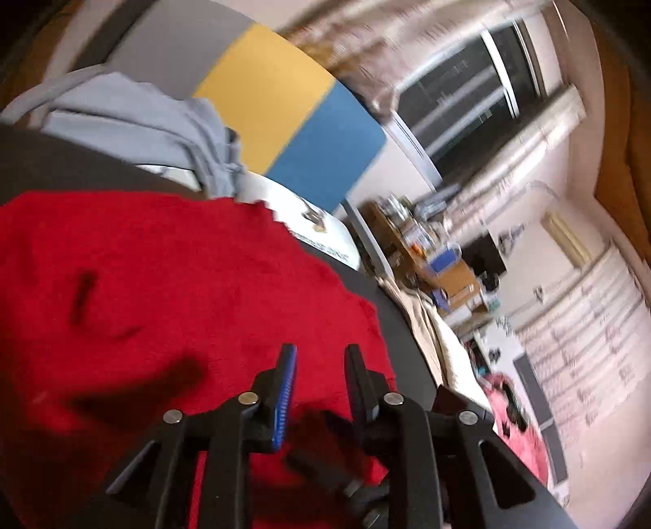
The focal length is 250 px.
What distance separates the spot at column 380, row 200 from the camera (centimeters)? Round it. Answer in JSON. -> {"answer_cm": 144}
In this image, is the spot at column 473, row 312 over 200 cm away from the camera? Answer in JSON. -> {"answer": true}
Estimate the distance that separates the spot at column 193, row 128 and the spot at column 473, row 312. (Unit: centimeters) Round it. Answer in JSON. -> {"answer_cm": 292}
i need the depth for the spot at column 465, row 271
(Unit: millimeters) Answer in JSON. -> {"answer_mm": 2034}
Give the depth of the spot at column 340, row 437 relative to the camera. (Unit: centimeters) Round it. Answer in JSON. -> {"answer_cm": 21}
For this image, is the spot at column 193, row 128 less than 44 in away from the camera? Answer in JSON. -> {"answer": true}
